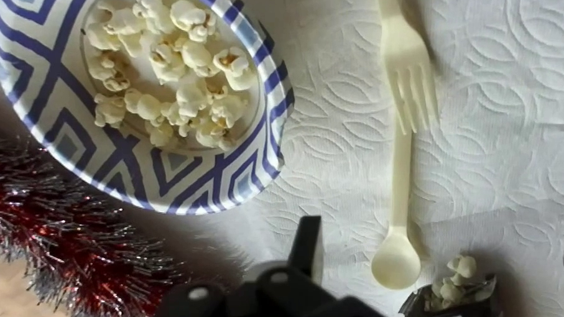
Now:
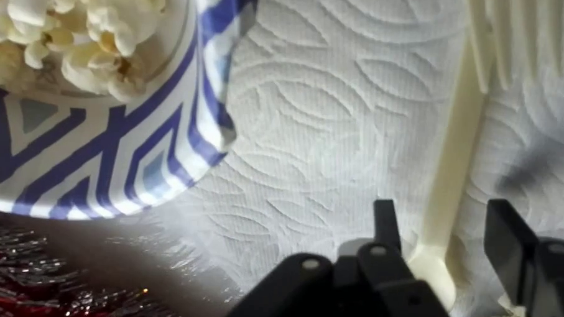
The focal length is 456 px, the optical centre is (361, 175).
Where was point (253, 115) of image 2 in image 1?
[290, 154]
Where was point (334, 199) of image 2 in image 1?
[338, 202]
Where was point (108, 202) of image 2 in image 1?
[219, 202]
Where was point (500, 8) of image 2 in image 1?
[408, 94]
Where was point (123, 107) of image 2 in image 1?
[222, 154]
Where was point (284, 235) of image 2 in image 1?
hidden
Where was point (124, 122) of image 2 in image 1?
[224, 161]
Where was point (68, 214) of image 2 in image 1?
[196, 211]
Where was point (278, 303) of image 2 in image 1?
on the gripper
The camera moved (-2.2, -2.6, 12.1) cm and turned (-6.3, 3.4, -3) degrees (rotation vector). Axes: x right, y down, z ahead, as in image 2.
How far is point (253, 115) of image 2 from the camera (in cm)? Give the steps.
Same point in image 1: (290, 154)
Lens distortion: small
Without the rotation = (290, 154) rotated by (6.3, -3.4, 3) degrees = (264, 98)
Parallax in y = 98 − 115 = -17 px
Pixels from centre = 98 − 175 = -77 px
Depth = (focal length × move down − pixels from centre × move ahead) ÷ parallax = (456 × (-2.6) − (-77) × 12.1) ÷ (-17) = (-1185.6 − (-931.7)) ÷ (-17) = -253.9 ÷ (-17) = 14.9 cm
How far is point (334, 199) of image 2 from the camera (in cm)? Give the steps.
Same point in image 1: (338, 202)
Lens distortion: small
Without the rotation = (338, 202) rotated by (6.3, -3.4, 3) degrees = (311, 150)
Parallax in y = 150 − 199 = -49 px
Pixels from centre = 150 − 175 = -25 px
Depth = (focal length × move down − pixels from centre × move ahead) ÷ parallax = (456 × (-2.6) − (-25) × 12.1) ÷ (-49) = (-1185.6 − (-302.5)) ÷ (-49) = -883.1 ÷ (-49) = 18.0 cm
